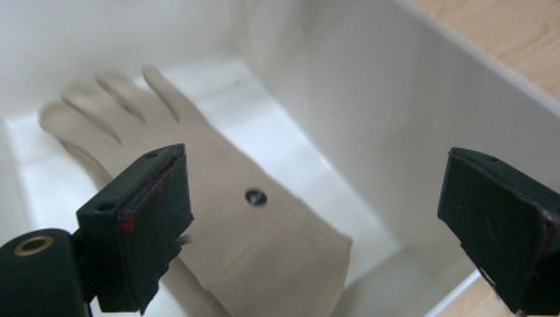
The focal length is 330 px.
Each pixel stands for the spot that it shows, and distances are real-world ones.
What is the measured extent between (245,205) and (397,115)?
106 millimetres

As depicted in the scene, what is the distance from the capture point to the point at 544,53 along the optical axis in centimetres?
38.6

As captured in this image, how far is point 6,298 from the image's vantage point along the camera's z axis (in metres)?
0.05

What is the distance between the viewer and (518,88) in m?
0.12

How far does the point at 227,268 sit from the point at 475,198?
0.14 metres

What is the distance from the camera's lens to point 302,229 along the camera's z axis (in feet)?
0.67

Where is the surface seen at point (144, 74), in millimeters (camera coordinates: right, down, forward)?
(-107, -66, 255)

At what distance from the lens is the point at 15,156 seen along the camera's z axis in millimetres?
245

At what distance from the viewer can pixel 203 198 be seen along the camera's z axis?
0.657 feet

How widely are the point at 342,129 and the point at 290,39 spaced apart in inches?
3.08

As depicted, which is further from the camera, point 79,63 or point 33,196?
point 79,63

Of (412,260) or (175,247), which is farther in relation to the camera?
(412,260)

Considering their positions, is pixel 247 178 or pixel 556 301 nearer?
pixel 556 301

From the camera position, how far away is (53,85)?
0.849ft

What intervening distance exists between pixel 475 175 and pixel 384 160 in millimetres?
127

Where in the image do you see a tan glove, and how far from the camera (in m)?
[230,222], 0.196 m

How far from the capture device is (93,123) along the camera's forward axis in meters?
0.22

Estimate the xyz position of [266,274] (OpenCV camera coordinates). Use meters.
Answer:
(-0.007, 0.065, 0.183)
